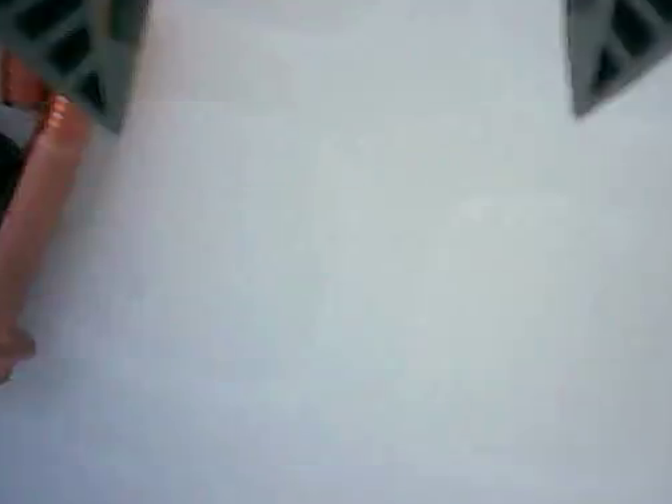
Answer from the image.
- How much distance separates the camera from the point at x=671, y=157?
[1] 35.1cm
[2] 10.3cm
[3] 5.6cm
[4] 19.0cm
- [4] 19.0cm
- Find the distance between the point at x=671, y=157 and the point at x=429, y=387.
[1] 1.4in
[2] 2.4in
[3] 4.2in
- [3] 4.2in
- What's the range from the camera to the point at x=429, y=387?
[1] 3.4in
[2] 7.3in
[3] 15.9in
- [2] 7.3in
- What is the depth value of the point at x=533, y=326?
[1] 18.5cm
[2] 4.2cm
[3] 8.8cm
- [1] 18.5cm
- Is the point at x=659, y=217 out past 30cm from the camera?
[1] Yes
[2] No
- [2] No
